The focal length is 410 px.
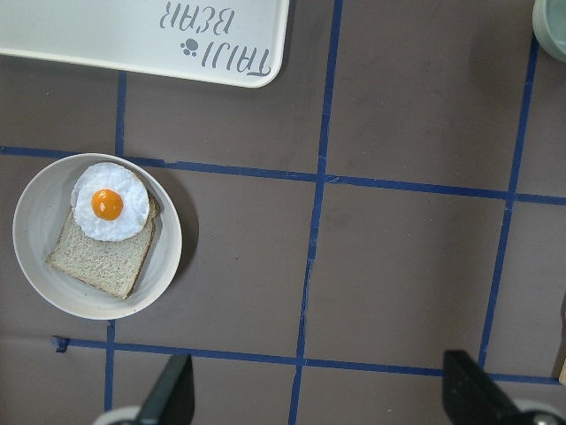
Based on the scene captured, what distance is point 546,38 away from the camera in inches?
17.50

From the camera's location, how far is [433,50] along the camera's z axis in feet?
1.575

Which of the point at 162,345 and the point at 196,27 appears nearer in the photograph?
the point at 196,27

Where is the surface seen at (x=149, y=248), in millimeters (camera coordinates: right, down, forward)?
(-165, 44, 504)

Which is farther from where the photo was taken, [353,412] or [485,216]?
[353,412]

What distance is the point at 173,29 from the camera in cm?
47.1

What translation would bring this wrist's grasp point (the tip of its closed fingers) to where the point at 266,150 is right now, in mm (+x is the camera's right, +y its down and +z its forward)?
(-34, -133, 334)

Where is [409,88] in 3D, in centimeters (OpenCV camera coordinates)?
(14.8, -14.6, 48.6)

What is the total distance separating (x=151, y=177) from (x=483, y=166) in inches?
15.55

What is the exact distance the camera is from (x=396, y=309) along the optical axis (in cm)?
52.5

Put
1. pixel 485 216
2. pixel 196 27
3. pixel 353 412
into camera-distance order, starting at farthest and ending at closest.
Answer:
pixel 353 412, pixel 485 216, pixel 196 27

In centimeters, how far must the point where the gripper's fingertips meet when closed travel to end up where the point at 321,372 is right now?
40.6

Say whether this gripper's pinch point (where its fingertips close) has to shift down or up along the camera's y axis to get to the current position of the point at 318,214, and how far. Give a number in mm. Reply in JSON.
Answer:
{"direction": "up", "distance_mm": 55}

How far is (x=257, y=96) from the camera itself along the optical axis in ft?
1.591

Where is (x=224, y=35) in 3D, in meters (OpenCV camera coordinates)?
(-0.070, -0.203, 0.473)

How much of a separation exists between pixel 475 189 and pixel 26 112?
547 millimetres

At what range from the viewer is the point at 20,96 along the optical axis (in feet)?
1.582

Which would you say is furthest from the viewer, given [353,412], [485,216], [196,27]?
[353,412]

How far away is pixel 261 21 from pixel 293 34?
0.039 m

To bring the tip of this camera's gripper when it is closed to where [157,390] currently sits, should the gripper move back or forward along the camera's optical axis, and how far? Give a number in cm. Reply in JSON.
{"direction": "back", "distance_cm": 4.0}

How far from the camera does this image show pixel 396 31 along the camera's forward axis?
0.477m

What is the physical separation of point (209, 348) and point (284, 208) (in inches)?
8.09

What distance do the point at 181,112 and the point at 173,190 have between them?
3.68 inches

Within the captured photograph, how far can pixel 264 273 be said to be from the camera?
1.693 ft

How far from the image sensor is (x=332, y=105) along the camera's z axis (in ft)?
1.600

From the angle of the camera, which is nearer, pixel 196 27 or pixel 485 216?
pixel 196 27

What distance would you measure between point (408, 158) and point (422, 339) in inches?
9.22
